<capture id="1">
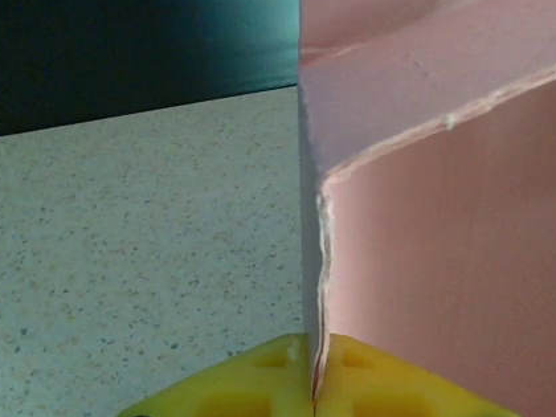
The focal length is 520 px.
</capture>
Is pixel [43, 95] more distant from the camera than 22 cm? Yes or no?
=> Yes
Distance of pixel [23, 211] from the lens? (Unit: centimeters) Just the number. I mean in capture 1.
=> 36.6
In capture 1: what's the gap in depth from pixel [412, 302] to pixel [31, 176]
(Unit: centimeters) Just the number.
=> 29.3
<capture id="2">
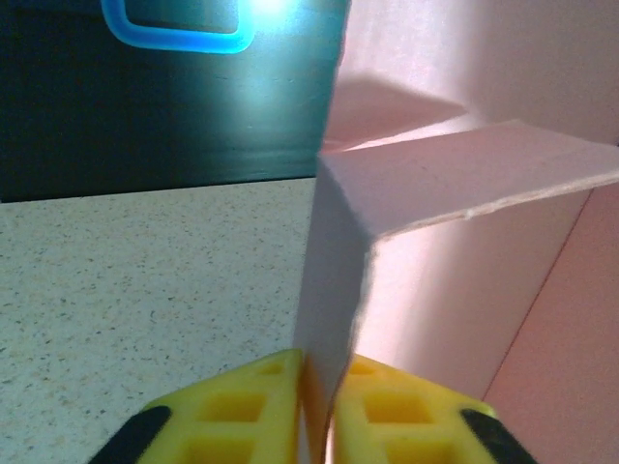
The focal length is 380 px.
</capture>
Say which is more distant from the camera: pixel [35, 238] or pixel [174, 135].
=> pixel [174, 135]
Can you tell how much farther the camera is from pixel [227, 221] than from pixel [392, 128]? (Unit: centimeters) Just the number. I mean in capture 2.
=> 29.6
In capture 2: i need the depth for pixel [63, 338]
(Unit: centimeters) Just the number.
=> 24.0
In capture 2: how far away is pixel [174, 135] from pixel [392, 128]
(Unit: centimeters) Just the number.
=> 35.2
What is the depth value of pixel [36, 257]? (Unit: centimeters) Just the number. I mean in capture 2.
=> 29.7
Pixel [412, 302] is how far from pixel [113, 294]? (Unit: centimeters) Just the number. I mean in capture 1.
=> 20.9
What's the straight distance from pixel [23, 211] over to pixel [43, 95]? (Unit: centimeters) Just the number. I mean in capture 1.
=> 15.5
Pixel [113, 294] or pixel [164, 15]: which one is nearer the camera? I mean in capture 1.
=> pixel [113, 294]
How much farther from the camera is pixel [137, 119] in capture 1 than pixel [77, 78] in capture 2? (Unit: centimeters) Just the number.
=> 16.0
